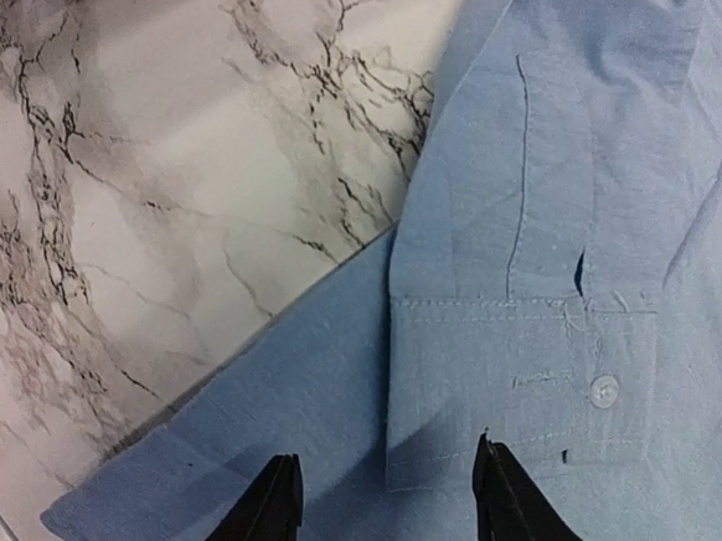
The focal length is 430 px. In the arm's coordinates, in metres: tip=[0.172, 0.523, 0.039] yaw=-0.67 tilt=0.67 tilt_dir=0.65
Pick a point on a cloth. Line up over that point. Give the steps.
Cloth: at (571, 298)
Spot straight below the gripper: (364, 454)
Gap right in the image: about 0.074 m
Gap up in the image: about 0.045 m
Image right, in the arm's axes = (cos(yaw), sin(yaw)) = (cos(-0.67), sin(-0.67)) = (0.784, -0.621)
Image up, in the arm's axes = (-sin(yaw), cos(yaw)) = (0.621, 0.784)
Move = gap right * image right + gap up * image up = 0.074 * (0.784, -0.621) + 0.045 * (0.621, 0.784) = (0.086, -0.011) m
Target = tip + move = (0.172, 0.523) + (0.086, -0.011) = (0.258, 0.512) m
Distance to move = sqrt(0.086^2 + (-0.011)^2) = 0.087 m
Lined up already (within 0.02 m)? 0.087 >= 0.02, so no
